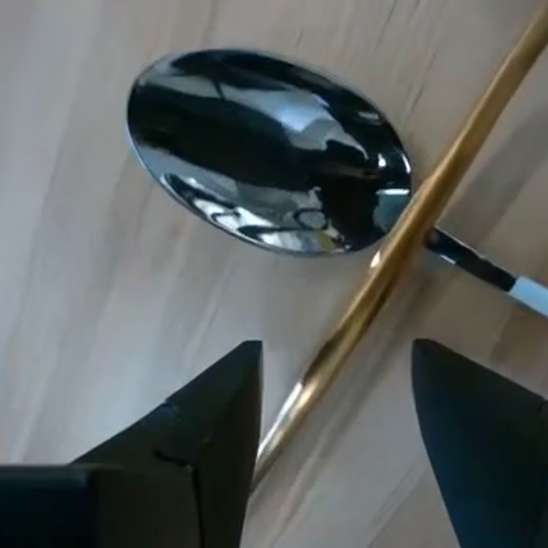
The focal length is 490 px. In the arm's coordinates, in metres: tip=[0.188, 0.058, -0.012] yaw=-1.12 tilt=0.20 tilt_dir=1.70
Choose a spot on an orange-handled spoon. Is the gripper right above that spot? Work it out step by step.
Orange-handled spoon: at (262, 152)
Where the gripper would land: (342, 362)
Error right in the image ≈ -0.014 m
Error up in the image ≈ 0.047 m
Image right, in the arm's axes = (cos(yaw), sin(yaw)) = (cos(-1.12), sin(-1.12)) = (0.436, -0.900)
Image up, in the arm's axes = (-sin(yaw), cos(yaw)) = (0.900, 0.436)
Move = error right × image right + error up × image up = -0.014 × (0.436, -0.900) + 0.047 × (0.900, 0.436) = (0.036, 0.033) m
New position = tip + move = (0.188, 0.058) + (0.036, 0.033) = (0.224, 0.091) m
Distance to move = √(0.036² + 0.033²) = 0.049 m
Lined up (within 0.02 m)? 0.049 ≥ 0.02, so no
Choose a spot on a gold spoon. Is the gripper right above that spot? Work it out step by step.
Gold spoon: at (393, 274)
Where the gripper would land: (342, 362)
Error right in the image ≈ 0.010 m
Error up in the image ≈ 0.022 m
Image right, in the arm's axes = (cos(yaw), sin(yaw)) = (cos(-1.12), sin(-1.12)) = (0.436, -0.900)
Image up, in the arm's axes = (-sin(yaw), cos(yaw)) = (0.900, 0.436)
Move = error right × image right + error up × image up = 0.010 × (0.436, -0.900) + 0.022 × (0.900, 0.436) = (0.024, 0.001) m
New position = tip + move = (0.188, 0.058) + (0.024, 0.001) = (0.212, 0.059) m
Distance to move = √(0.024² + 0.001²) = 0.024 m
Lined up (within 0.02 m)? 0.024 ≥ 0.02, so no
